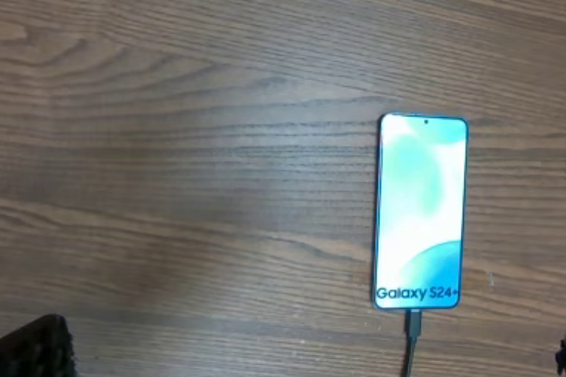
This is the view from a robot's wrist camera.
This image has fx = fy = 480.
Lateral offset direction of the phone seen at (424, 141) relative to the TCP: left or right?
right
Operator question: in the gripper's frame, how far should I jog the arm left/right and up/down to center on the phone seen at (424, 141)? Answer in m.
right by 0.096 m, then down by 0.075 m
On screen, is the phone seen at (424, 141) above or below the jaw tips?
above
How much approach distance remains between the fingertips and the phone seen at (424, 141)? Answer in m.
approx. 0.287 m
